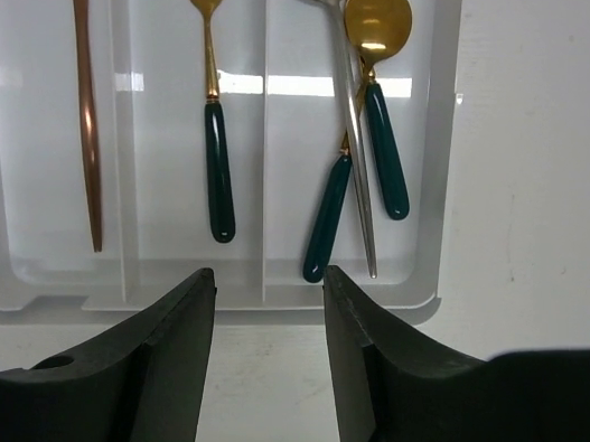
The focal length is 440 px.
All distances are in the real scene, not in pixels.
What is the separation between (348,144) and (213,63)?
0.092m

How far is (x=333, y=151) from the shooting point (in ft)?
0.897

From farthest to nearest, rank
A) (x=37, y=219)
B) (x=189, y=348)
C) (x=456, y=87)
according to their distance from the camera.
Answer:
(x=37, y=219) > (x=456, y=87) > (x=189, y=348)

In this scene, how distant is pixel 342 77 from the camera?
0.262 m

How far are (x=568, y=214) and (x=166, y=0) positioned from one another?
0.290m

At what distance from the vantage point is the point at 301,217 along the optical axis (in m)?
0.280

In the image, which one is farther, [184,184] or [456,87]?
[184,184]

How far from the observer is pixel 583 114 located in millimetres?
288

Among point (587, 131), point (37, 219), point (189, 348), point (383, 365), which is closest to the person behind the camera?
point (383, 365)

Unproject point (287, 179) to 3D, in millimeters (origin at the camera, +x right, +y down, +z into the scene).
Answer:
(-5, -26, 274)

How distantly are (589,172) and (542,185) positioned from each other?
33mm

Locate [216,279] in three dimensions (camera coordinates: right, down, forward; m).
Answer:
(-0.051, 0.037, 0.284)

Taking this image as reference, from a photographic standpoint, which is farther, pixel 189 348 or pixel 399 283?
pixel 399 283

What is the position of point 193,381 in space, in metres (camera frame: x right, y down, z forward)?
(-0.025, 0.040, 0.109)

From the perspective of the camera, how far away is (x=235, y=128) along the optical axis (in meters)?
0.265

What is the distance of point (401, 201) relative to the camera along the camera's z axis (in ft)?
0.898

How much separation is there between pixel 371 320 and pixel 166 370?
0.044 metres

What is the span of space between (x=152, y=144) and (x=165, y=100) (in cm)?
2.7

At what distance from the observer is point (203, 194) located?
27.2 cm

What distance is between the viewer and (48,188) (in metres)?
0.263

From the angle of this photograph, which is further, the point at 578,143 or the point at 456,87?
the point at 578,143

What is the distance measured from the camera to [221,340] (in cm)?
30.0

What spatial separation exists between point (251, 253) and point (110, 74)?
13.6 centimetres
